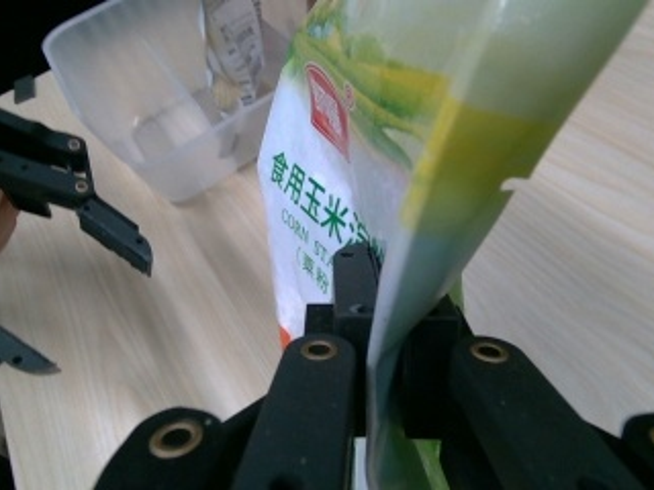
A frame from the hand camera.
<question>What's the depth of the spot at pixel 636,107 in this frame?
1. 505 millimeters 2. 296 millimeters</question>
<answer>2. 296 millimeters</answer>
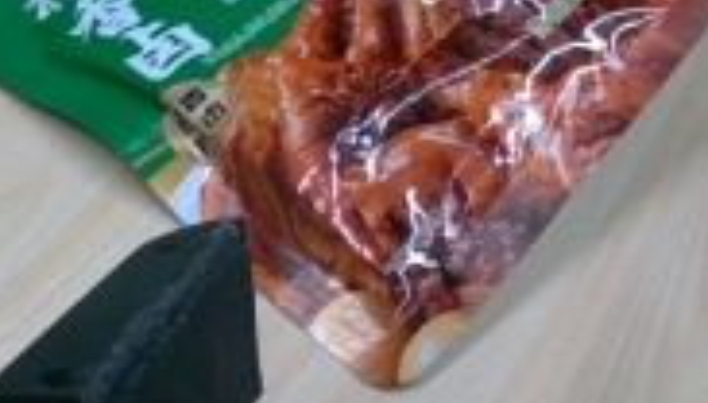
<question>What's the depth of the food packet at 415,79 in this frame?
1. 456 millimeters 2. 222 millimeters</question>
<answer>2. 222 millimeters</answer>
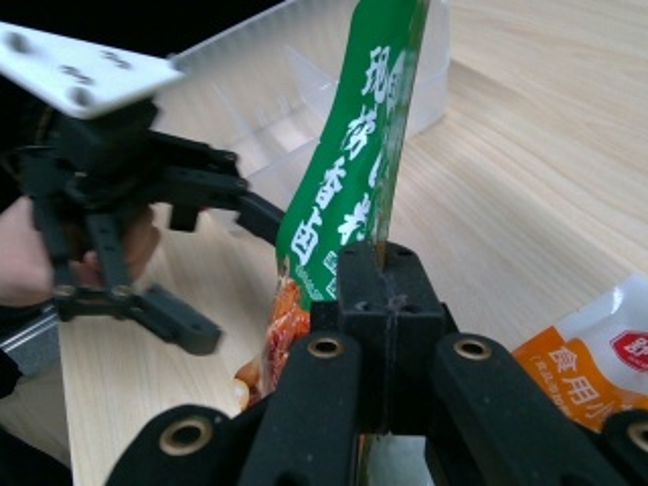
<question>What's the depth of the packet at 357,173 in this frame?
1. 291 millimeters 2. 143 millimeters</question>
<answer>2. 143 millimeters</answer>
